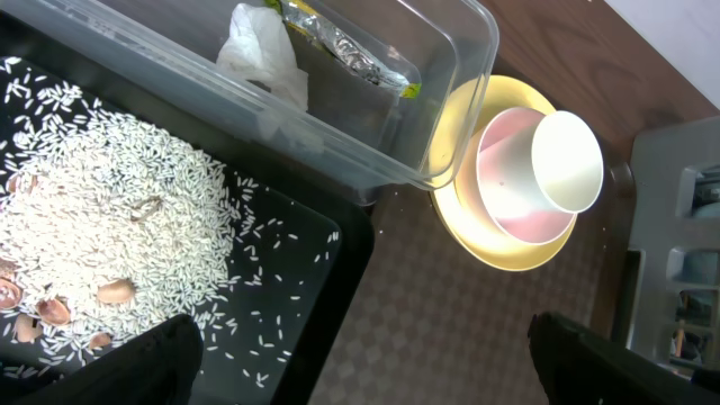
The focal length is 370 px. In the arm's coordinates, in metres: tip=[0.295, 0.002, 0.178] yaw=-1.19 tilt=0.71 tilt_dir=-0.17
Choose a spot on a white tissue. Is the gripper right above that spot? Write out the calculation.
White tissue: at (255, 56)
Where the gripper would land: (254, 280)
Offset right in the image ≈ -0.011 m
Offset up in the image ≈ 0.154 m
Image right, in the arm's axes = (cos(yaw), sin(yaw)) = (cos(-1.19), sin(-1.19)) = (0.372, -0.928)
Image up, in the arm's axes = (-sin(yaw), cos(yaw)) = (0.928, 0.372)
Move = offset right × image right + offset up × image up = -0.011 × (0.372, -0.928) + 0.154 × (0.928, 0.372) = (0.139, 0.067) m
Goal = tip + move = (0.295, 0.002) + (0.139, 0.067) = (0.434, 0.069) m
Length of the move = √(0.139² + 0.067²) = 0.154 m
Lined up (within 0.02 m)? 0.154 ≥ 0.02, so no
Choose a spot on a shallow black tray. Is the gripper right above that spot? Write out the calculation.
Shallow black tray: at (321, 214)
Where the gripper would land: (254, 280)
Offset right in the image ≈ 0.048 m
Offset up in the image ≈ 0.050 m
Image right, in the arm's axes = (cos(yaw), sin(yaw)) = (cos(-1.19), sin(-1.19)) = (0.372, -0.928)
Image up, in the arm's axes = (-sin(yaw), cos(yaw)) = (0.928, 0.372)
Move = offset right × image right + offset up × image up = 0.048 × (0.372, -0.928) + 0.050 × (0.928, 0.372) = (0.064, -0.026) m
Goal = tip + move = (0.295, 0.002) + (0.064, -0.026) = (0.359, -0.024) m
Length of the move = √(0.064² + (-0.026)²) = 0.069 m
Lined up (within 0.02 m)? 0.069 ≥ 0.02, so no
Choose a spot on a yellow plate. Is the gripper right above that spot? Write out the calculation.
Yellow plate: at (509, 254)
Where the gripper would land: (254, 280)
Offset right in the image ≈ 0.229 m
Offset up in the image ≈ 0.020 m
Image right, in the arm's axes = (cos(yaw), sin(yaw)) = (cos(-1.19), sin(-1.19)) = (0.372, -0.928)
Image up, in the arm's axes = (-sin(yaw), cos(yaw)) = (0.928, 0.372)
Move = offset right × image right + offset up × image up = 0.229 × (0.372, -0.928) + 0.020 × (0.928, 0.372) = (0.104, -0.205) m
Goal = tip + move = (0.295, 0.002) + (0.104, -0.205) = (0.399, -0.203) m
Length of the move = √(0.104² + (-0.205)²) = 0.230 m
Lined up (within 0.02 m)? 0.230 ≥ 0.02, so no
